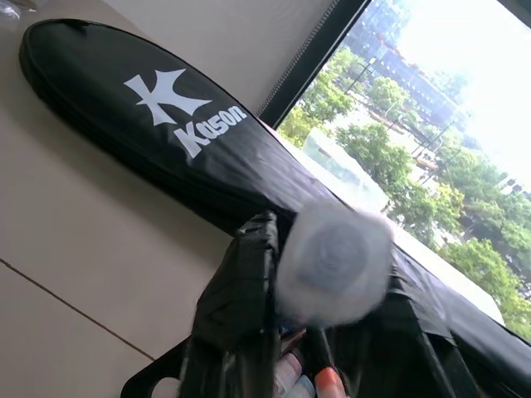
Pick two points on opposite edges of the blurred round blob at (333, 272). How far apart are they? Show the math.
Actual span ≈ 2.4 cm
Endpoints: (317, 326), (353, 211)
Span in pixels = sqrt((353 - 317)^2 + (326 - 211)^2) = 121 px
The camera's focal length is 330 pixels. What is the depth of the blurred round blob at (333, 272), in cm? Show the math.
Distance = focal length * actual span / span in pixels = 330 * 2.4 / 121 = 6.5 cm
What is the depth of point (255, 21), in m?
0.60
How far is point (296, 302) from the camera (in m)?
0.06
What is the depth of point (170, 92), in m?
0.33
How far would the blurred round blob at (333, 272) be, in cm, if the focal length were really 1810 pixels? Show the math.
Distance = focal length * actual span / span in pixels = 1810 * 2.4 / 121 = 35.9 cm
